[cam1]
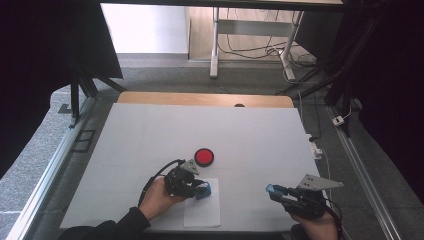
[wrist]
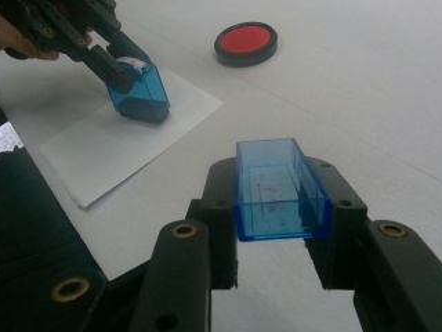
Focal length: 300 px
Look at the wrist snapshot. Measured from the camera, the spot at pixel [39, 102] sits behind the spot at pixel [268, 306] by 0.179 m.
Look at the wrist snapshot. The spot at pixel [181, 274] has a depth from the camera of 0.058 m.
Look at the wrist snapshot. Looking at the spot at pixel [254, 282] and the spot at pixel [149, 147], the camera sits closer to the spot at pixel [254, 282].
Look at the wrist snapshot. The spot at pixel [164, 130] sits 0.277 m from the camera.
